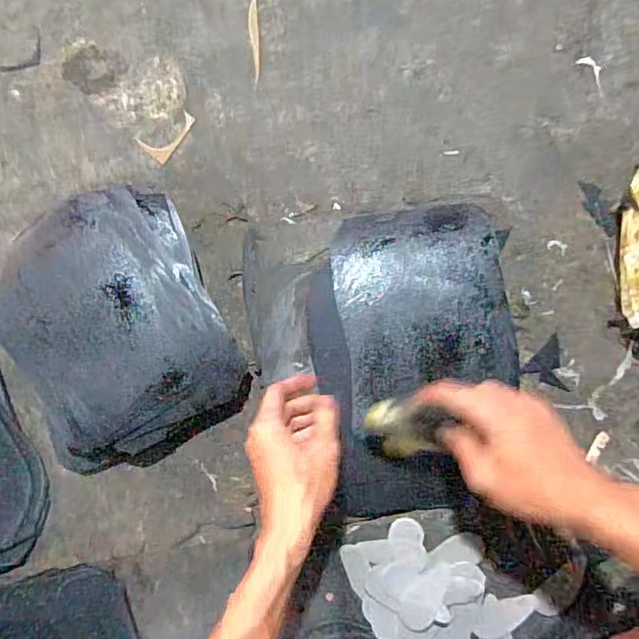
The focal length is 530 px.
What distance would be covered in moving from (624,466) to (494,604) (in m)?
0.200

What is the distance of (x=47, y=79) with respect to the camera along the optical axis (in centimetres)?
65.1

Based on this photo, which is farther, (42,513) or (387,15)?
(387,15)

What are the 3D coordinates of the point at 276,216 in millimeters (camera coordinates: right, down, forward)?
(-53, -117, 618)

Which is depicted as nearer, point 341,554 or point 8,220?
point 341,554

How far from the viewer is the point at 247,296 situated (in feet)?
1.961

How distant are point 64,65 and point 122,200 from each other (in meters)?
0.226

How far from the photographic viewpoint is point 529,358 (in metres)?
0.594

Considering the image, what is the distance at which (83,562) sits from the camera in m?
0.549

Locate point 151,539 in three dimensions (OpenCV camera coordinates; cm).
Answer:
(-18.8, 24.4, 55.8)

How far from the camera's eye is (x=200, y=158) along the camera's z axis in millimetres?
626

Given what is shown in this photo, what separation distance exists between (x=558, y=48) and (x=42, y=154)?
618 mm

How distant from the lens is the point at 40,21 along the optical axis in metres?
0.668

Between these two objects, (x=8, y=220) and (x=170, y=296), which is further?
(x=8, y=220)

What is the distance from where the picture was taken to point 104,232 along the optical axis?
0.559 metres

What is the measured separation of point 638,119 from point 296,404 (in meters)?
0.504

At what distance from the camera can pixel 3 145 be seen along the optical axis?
633 millimetres

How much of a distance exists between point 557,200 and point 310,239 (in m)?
0.280

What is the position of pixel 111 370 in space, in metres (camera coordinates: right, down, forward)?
(-0.224, 0.055, 0.546)

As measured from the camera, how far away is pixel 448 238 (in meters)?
0.589

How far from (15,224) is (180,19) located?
12.63 inches
